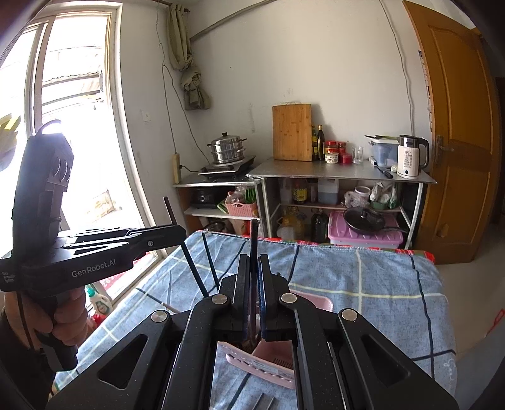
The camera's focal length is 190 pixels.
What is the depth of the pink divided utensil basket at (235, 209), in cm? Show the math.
Physical size ≈ 21.6 cm
Edge pixels: (227, 210), (257, 209)
Apparent size = √((257 - 227)² + (210 - 209)²) = 30 px
Depth = focal length · physical size / apparent size = 190 · 21.6 / 30 = 136.8 cm
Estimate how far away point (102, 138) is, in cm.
214.6
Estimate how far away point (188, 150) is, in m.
1.53
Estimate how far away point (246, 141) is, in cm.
156.9
